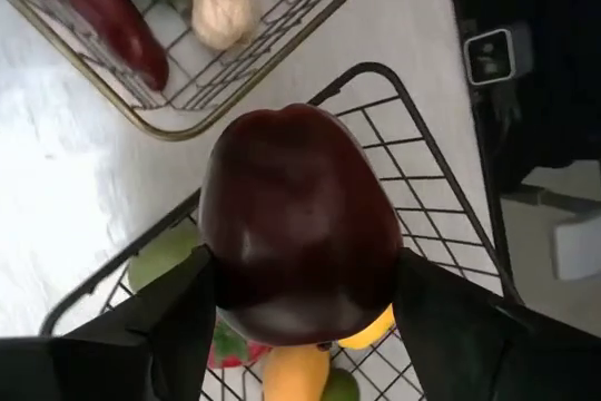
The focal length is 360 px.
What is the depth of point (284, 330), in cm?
9.8
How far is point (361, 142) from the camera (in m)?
0.33
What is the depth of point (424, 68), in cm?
34.4
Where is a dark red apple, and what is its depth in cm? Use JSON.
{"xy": [301, 230], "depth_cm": 8.9}
